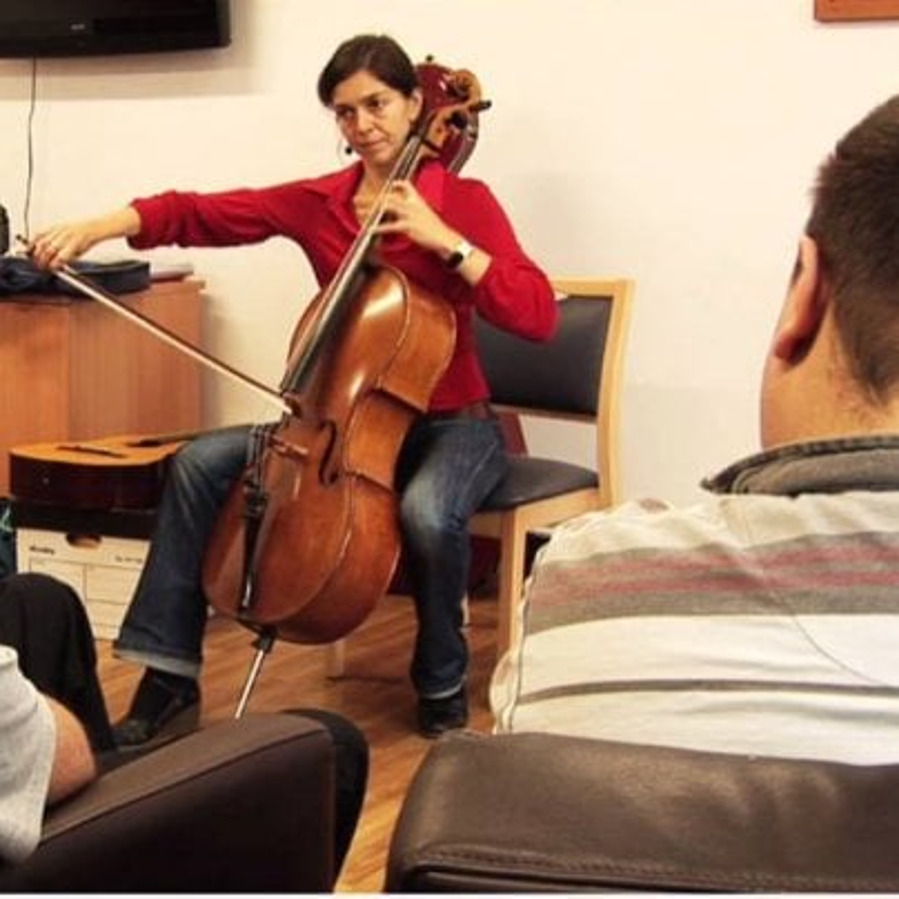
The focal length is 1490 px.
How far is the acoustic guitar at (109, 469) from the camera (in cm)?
315.2
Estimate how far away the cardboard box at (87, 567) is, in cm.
319.7
